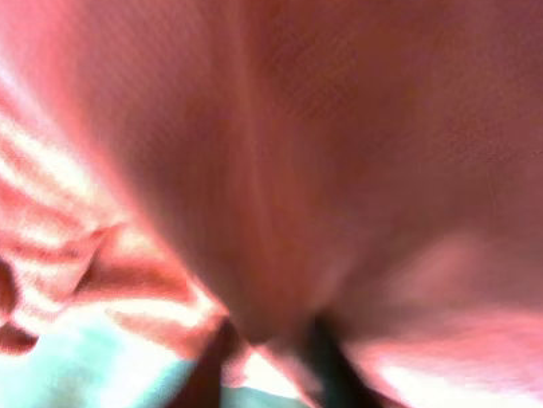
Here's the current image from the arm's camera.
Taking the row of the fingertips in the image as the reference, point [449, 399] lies below it.
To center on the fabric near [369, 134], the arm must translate right.
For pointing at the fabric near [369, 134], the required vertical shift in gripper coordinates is up.
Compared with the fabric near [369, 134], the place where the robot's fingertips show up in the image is lower.
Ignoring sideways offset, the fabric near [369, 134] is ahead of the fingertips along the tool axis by 26 millimetres.
